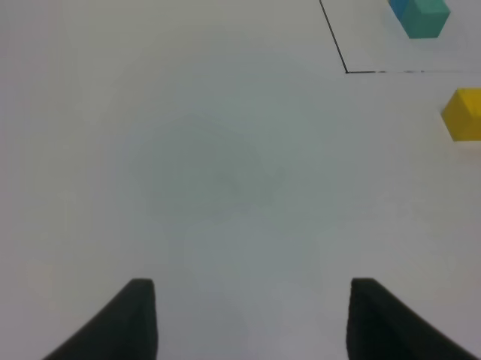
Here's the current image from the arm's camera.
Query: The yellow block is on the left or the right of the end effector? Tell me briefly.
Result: My answer: right.
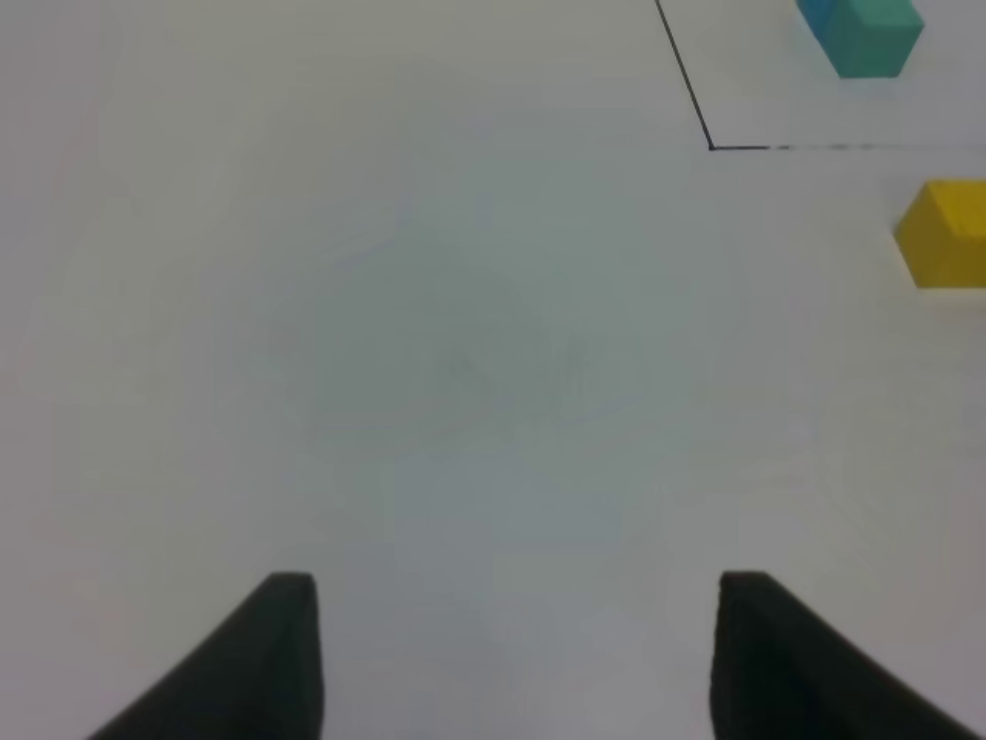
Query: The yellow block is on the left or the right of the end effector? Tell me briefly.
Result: My answer: right.
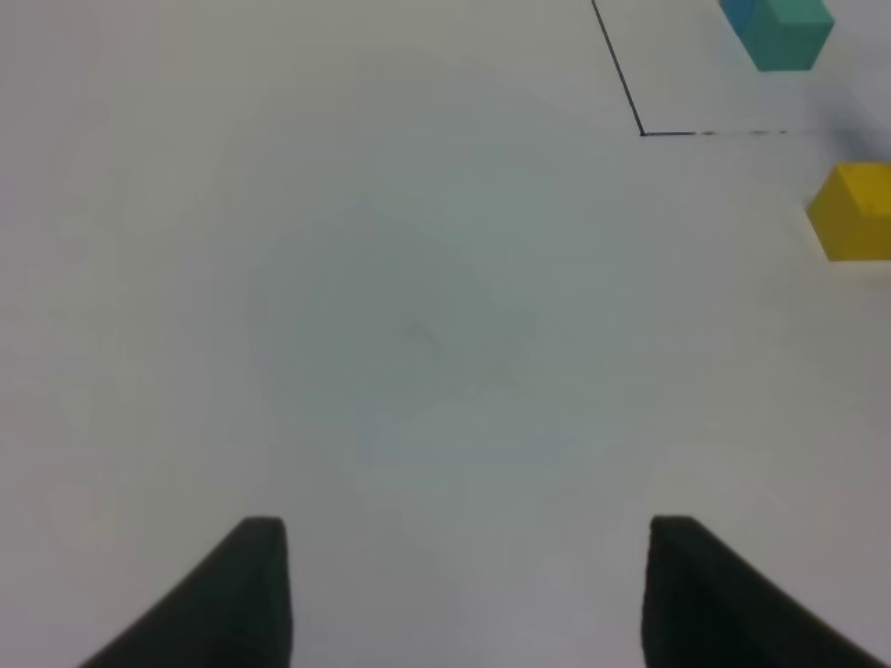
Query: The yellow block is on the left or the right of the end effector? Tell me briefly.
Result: My answer: right.
